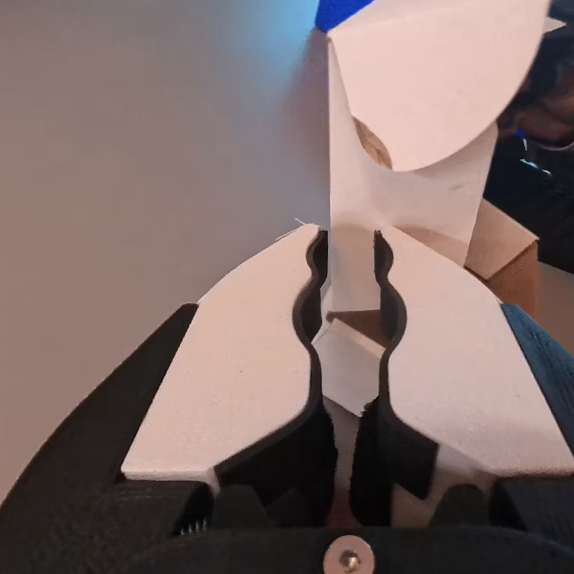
Query: Range to pixel <297, 67>?
Result: 41.8 centimetres
Query: depth of pixel <217, 20>
Result: 42.2 centimetres
Query: Estimate depth: pixel <80, 489>.
Result: 6.8 centimetres
Query: Let me know whether pixel <83, 16> is farther from the camera than 20 centimetres. True or false?
Result: true
Query: Is pixel <402, 214> further away from the camera than pixel <197, 327>? True or false?
Result: true
